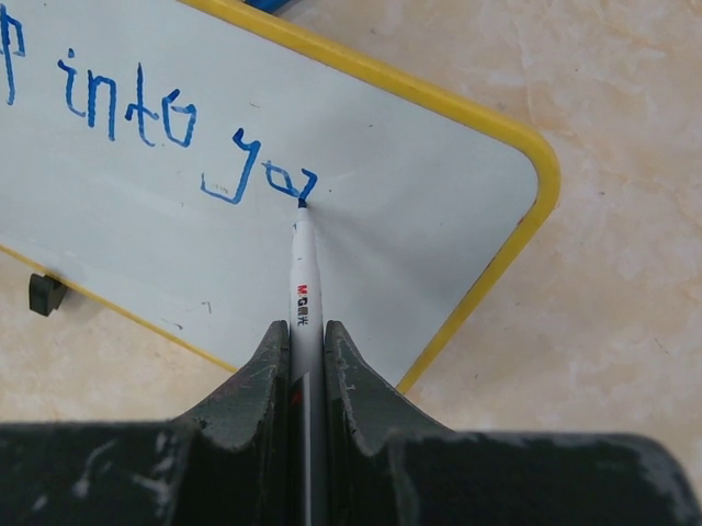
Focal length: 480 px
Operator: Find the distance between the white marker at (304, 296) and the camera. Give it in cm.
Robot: 14.2 centimeters
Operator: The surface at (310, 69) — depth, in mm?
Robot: 144 millimeters
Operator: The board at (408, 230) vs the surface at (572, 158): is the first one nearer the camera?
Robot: yes
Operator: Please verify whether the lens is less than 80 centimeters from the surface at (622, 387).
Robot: yes
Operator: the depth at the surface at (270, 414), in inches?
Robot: 3.0 inches
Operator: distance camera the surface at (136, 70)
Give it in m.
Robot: 0.168 meters
